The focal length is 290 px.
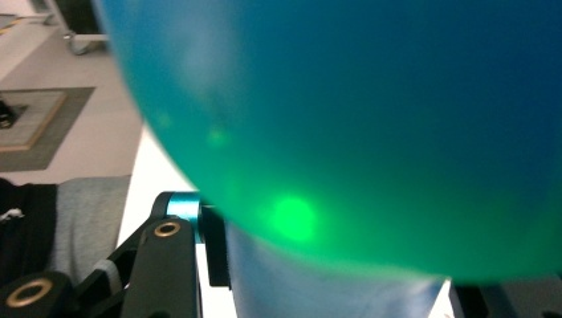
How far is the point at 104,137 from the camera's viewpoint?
1.348 m

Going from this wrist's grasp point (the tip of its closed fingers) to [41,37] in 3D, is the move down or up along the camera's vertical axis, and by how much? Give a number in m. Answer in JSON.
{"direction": "up", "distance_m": 0.888}

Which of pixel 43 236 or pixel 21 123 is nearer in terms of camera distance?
pixel 43 236

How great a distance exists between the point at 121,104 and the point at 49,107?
1.178 ft

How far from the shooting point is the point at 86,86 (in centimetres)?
164.9

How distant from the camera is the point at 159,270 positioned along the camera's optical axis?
0.062m

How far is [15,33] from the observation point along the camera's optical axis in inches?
83.03

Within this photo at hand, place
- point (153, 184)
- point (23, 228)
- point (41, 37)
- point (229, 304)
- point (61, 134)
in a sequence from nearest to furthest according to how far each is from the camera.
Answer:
point (229, 304), point (153, 184), point (23, 228), point (61, 134), point (41, 37)

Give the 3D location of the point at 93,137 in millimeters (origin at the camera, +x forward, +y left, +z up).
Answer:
(1347, 880, 101)

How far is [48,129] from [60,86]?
404mm

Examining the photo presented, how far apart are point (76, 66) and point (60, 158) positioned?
0.875 m

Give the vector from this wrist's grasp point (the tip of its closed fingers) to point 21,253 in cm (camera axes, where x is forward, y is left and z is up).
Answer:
(18.5, 27.8, -9.2)

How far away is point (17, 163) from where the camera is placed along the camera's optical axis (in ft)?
3.985

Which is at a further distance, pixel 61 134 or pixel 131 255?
pixel 61 134

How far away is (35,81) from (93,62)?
1.086ft

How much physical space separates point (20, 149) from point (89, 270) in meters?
1.341

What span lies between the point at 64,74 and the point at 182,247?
7.137ft

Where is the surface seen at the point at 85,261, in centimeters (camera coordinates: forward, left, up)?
(33.6, 22.9, -12.1)

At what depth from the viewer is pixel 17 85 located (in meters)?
1.646

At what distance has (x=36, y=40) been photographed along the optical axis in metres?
2.061

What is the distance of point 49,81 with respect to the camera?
168.7 centimetres

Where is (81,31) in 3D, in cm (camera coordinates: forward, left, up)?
(196.8, 137.1, 87.9)

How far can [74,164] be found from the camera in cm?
121.6

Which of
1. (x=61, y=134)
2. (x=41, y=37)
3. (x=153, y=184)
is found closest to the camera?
(x=153, y=184)

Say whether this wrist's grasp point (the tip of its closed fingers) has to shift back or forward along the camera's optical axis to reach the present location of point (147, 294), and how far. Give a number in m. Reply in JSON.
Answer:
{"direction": "back", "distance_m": 0.056}

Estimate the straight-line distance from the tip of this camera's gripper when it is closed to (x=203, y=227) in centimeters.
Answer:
4.2

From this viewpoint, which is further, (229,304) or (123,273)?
(229,304)
